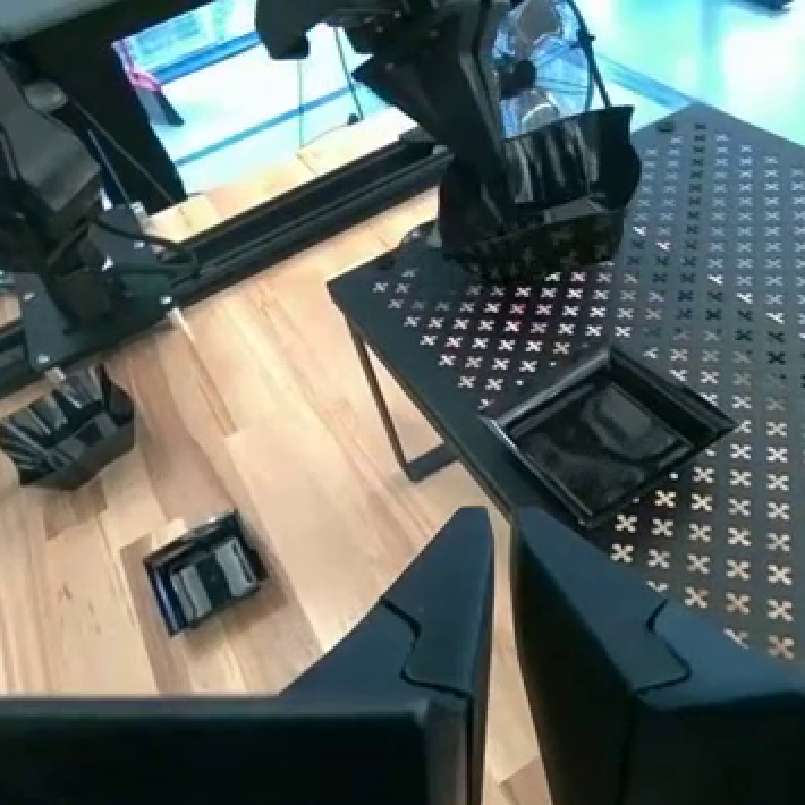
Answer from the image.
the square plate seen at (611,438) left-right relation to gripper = Right.
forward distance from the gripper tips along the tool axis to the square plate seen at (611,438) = 137 mm.
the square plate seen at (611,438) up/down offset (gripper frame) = Down: 42 mm.
